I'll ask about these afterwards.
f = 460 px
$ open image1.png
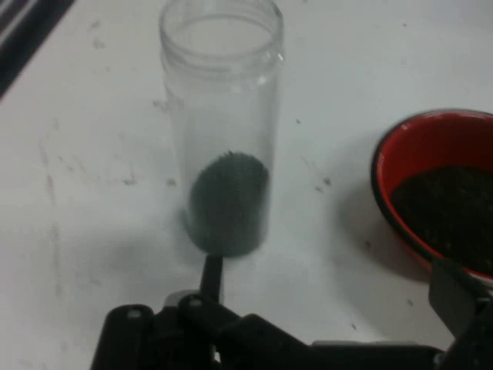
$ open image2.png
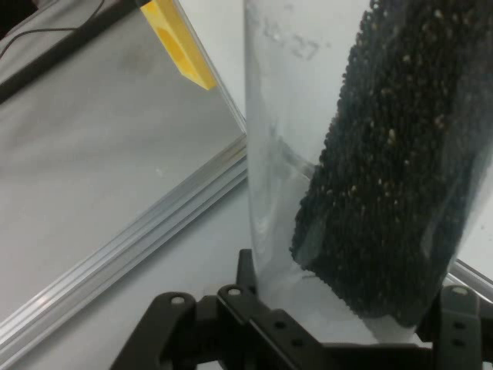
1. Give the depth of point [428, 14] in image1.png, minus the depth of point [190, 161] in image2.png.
-22.1 inches.
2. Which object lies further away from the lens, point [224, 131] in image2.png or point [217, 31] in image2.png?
Point [224, 131] in image2.png.
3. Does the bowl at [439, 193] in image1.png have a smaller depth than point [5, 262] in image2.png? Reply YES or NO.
YES.
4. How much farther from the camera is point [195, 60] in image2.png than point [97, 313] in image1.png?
21.2 inches.
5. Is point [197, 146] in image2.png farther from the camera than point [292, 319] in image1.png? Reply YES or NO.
YES.
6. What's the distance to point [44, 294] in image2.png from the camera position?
Roughly 35.2 inches.
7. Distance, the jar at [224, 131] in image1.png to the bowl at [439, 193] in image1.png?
Roughly 7.6 inches.
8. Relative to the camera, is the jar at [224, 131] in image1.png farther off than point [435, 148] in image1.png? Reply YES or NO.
NO.
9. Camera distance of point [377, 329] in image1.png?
Roughly 12.3 inches.
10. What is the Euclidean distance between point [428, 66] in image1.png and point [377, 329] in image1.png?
Roughly 11.7 inches.
